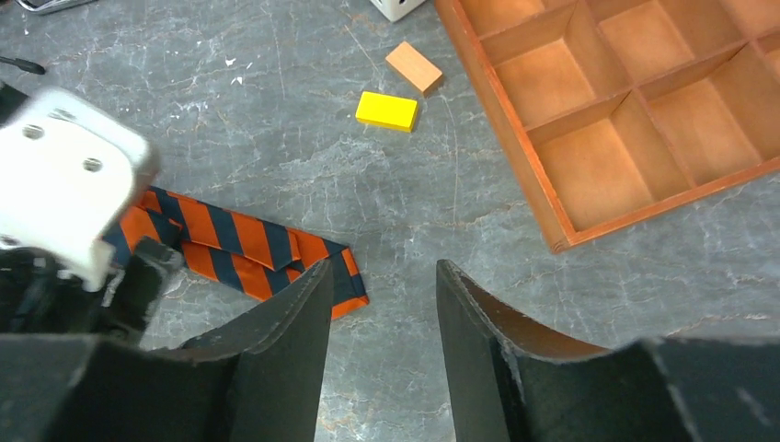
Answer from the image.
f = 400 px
> Checking: how far is the wooden tray seen at 626,87 from my camera right now? Reply in plain English.
It's roughly 11.0 inches from the lens.
> How far in front of the end effector tip, along its axis, is the yellow block seen at 385,110? Reply in plain English.
Estimated 8.2 inches.
> Does the ray from the fingers go within 1 inch of the yellow block seen at 385,110? Reply YES or NO.
NO
